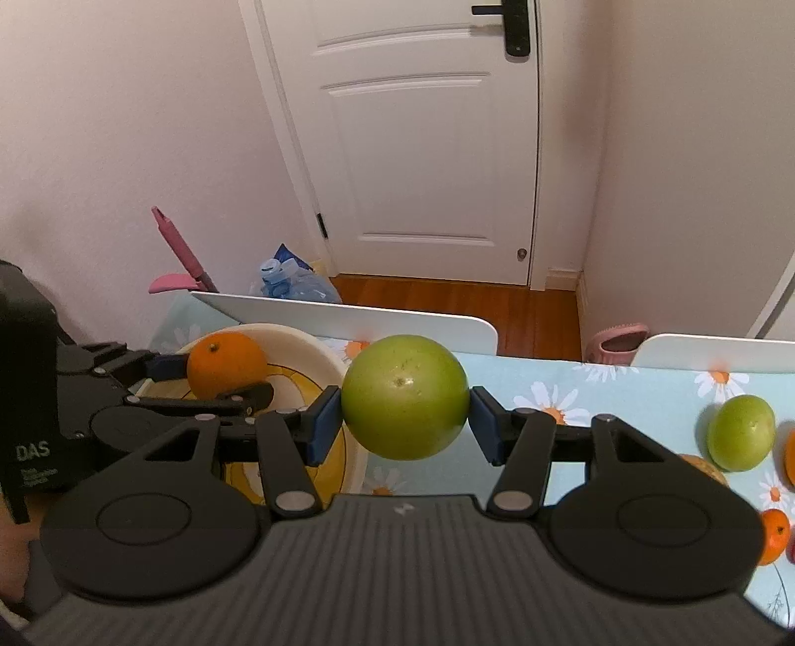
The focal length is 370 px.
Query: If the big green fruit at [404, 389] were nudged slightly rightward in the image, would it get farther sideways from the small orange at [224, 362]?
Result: yes
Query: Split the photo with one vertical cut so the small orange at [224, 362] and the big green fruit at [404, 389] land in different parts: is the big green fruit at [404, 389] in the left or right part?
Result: right
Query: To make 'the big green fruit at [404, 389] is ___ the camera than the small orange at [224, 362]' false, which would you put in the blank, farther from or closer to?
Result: farther from
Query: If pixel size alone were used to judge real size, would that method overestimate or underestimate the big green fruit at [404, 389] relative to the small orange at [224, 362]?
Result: overestimate
